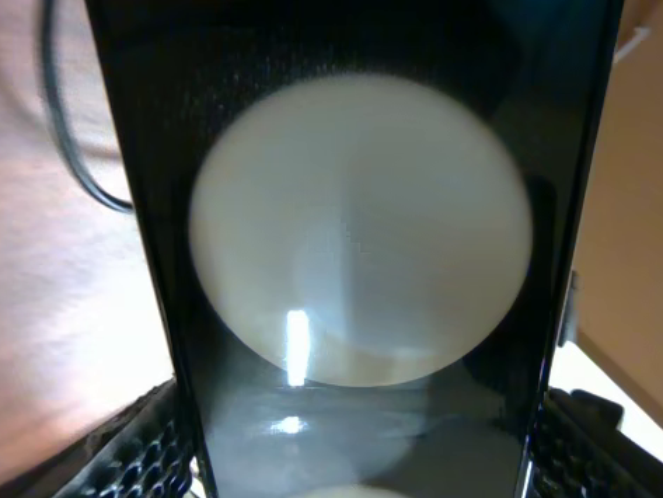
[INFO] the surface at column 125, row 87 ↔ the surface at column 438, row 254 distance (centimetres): 6
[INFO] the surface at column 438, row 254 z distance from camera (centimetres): 8
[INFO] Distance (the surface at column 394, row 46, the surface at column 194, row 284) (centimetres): 5
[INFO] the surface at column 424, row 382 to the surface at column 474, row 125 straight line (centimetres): 5
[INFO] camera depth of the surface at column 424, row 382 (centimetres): 9
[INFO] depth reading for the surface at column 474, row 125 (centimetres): 7
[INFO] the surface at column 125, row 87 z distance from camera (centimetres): 7
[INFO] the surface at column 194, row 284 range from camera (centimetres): 8
